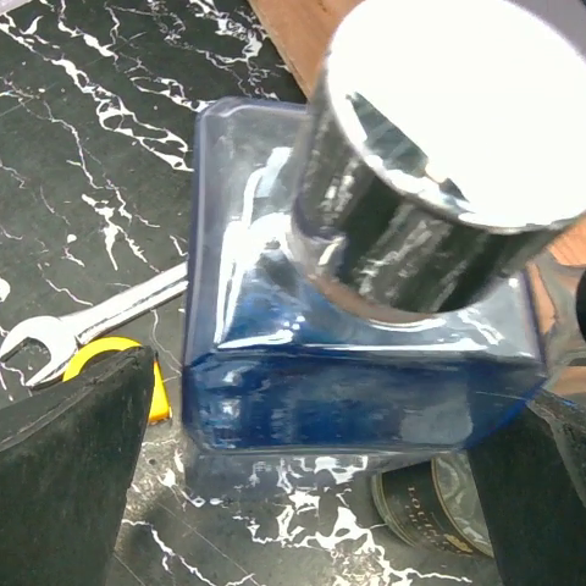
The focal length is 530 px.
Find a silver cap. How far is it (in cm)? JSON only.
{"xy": [462, 110], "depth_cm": 5.3}
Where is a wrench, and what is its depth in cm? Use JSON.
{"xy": [66, 332], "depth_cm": 33.1}
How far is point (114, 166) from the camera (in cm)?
39.2
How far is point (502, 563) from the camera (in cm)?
11.4
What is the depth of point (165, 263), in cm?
37.1
